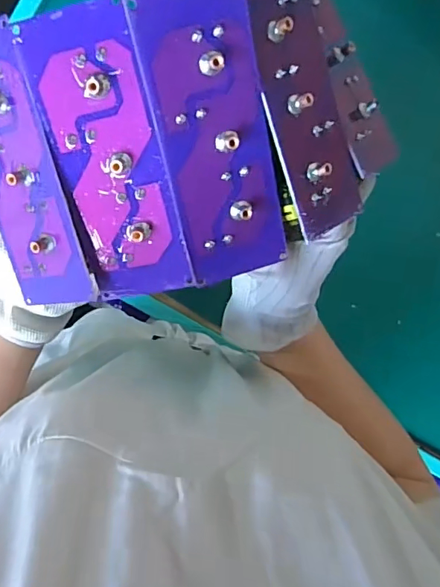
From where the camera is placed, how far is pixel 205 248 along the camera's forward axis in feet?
0.852

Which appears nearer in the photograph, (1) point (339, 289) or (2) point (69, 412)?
(2) point (69, 412)

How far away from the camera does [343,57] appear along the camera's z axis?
29.9 centimetres

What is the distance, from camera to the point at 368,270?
3.267 feet

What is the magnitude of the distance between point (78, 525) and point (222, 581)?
63 millimetres

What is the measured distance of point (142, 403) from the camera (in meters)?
0.261

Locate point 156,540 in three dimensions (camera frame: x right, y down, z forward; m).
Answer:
(-0.026, 0.102, 0.198)

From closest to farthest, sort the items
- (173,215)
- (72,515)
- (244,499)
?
(72,515), (244,499), (173,215)

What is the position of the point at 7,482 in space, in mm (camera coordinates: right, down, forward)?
(-95, 85, 213)

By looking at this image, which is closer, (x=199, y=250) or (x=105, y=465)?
(x=105, y=465)

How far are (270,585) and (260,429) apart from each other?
0.237 feet

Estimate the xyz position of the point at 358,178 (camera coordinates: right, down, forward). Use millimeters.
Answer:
(79, -66, 288)

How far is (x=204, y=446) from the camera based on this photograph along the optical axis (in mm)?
235

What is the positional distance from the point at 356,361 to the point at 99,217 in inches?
32.78

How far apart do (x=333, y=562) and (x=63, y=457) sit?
127 mm

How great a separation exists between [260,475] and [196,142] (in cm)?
16.2

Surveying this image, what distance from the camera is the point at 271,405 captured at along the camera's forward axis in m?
0.278

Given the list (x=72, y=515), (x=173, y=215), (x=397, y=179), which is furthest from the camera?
(x=397, y=179)

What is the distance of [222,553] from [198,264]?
13.8 centimetres

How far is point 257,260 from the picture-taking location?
10.70 inches

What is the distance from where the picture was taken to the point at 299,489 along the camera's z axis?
229mm

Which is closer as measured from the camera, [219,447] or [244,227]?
[219,447]

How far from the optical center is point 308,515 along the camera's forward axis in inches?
8.74
